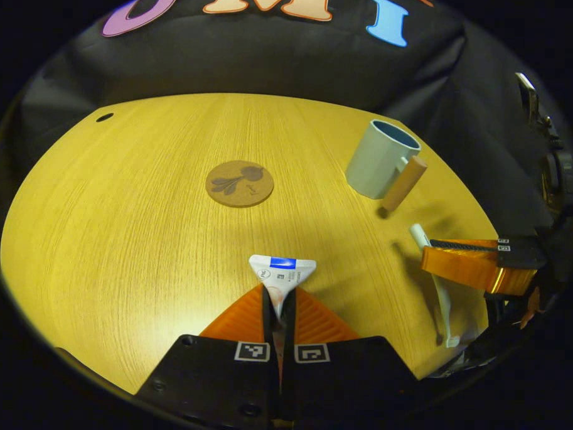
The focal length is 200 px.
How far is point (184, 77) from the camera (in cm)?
38.8
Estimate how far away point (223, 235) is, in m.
0.183
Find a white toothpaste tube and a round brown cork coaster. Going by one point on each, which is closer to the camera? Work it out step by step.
White toothpaste tube: at (282, 272), depth ≈ 13.7 cm
Round brown cork coaster: at (240, 179), depth ≈ 22.9 cm
Comparison: 13.7 < 22.9
Closer: white toothpaste tube
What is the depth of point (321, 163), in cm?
29.6
